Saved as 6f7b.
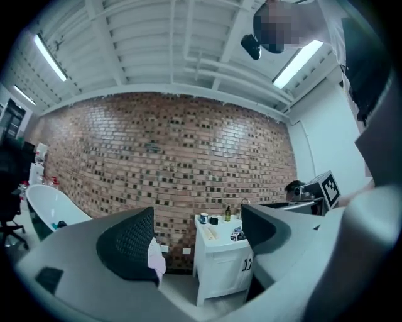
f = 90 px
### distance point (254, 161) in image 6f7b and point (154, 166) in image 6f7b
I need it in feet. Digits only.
4.2

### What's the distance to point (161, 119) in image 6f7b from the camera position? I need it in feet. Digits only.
3.7

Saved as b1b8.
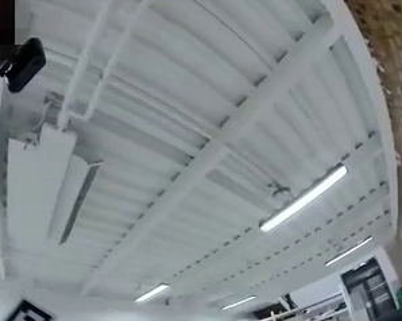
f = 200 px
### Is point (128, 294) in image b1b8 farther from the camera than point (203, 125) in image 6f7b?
Yes

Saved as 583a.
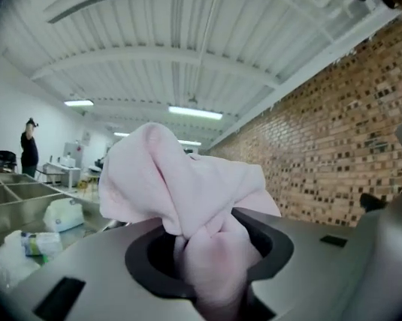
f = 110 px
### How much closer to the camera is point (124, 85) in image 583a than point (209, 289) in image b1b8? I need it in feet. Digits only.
9.5

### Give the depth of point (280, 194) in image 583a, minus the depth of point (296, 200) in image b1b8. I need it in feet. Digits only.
-3.2

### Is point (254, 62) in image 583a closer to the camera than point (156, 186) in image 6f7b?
No

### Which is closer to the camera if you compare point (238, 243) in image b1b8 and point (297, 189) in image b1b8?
point (297, 189) in image b1b8

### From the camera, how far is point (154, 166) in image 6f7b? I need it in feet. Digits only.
3.2

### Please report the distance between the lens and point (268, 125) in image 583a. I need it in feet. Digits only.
5.6

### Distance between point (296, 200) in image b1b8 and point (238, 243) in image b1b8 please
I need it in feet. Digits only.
4.9

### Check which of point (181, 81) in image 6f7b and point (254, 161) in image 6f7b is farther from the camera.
point (181, 81) in image 6f7b

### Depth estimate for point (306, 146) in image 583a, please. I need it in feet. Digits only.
3.2

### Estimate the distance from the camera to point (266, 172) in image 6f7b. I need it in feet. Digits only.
4.0

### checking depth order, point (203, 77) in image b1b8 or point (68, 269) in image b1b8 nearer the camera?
point (203, 77) in image b1b8

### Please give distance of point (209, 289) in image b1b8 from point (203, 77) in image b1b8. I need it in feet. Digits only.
17.0

